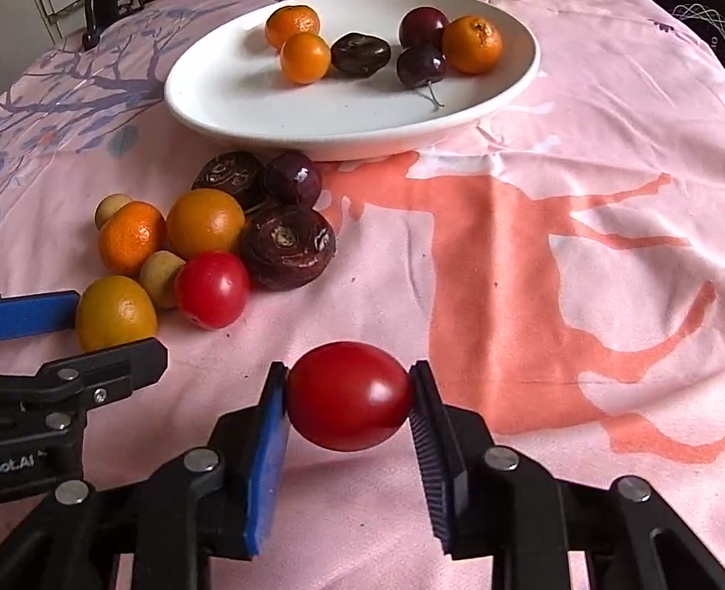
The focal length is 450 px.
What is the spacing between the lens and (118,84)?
35.5cm

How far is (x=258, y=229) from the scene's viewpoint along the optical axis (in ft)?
0.609

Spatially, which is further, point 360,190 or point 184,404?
point 360,190

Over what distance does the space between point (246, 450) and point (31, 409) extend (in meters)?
0.067

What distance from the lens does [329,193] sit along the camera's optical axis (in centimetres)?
22.3

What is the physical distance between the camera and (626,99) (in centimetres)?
24.9

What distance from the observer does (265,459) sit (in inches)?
3.36

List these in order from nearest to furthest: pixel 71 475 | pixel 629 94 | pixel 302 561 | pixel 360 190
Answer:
1. pixel 71 475
2. pixel 302 561
3. pixel 360 190
4. pixel 629 94

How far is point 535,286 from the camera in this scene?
17.6 centimetres

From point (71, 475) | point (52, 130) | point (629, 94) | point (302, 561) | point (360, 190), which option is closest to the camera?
point (71, 475)

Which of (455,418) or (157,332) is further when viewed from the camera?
(157,332)

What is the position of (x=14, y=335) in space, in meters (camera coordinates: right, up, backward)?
(-0.156, -0.022, -0.156)

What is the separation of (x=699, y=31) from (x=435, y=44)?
116.5cm

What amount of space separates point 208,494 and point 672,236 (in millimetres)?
216

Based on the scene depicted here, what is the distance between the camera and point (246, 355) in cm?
17.4

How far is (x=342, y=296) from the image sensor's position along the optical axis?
185 millimetres

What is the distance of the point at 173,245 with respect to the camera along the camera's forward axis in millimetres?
187

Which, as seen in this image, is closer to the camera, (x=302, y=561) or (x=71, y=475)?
(x=71, y=475)

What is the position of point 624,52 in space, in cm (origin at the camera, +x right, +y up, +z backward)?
(22.6, 20.2, -29.4)

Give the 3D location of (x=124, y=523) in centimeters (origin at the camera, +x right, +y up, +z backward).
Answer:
(-4.3, -4.3, -6.6)

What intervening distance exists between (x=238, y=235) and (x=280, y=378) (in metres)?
0.095

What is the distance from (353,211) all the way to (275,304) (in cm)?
6.1

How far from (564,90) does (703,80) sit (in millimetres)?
146
